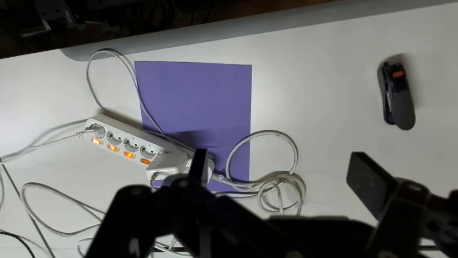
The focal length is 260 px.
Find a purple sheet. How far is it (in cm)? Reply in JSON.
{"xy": [196, 93], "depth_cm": 58.3}
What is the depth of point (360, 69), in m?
0.52
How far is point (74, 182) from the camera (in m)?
0.74
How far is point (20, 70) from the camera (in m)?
0.63
